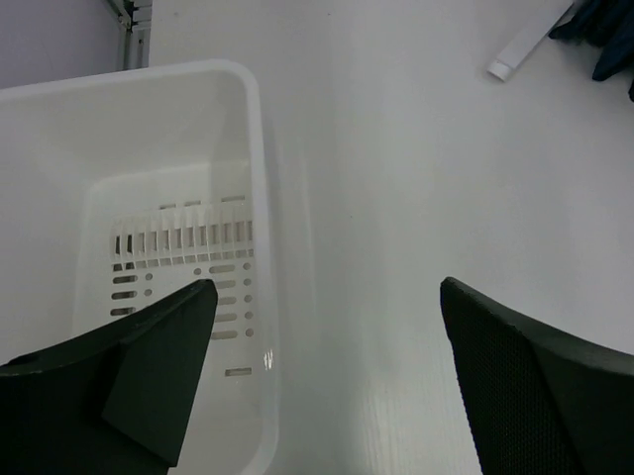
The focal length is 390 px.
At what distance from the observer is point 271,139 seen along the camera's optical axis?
0.512m

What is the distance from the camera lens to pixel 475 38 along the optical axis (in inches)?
20.92

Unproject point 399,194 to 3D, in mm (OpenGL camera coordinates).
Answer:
(95, 54, -476)

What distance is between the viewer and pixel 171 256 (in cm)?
44.9

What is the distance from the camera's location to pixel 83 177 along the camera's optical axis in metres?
0.467

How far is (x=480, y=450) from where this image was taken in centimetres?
11.1

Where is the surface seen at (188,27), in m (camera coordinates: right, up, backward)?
(-0.201, 0.318, -0.577)

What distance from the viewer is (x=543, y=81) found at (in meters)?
0.505

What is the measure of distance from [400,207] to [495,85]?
21.6 centimetres

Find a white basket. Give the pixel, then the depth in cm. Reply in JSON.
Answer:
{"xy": [253, 148], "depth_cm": 31.8}

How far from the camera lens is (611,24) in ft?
1.478

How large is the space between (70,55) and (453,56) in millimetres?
517

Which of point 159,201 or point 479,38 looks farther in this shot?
point 479,38

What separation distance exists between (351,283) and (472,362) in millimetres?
333

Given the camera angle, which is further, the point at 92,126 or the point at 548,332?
the point at 92,126

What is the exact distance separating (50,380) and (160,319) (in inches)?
1.57

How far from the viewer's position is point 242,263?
0.451 metres

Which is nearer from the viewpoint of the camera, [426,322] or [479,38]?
[426,322]
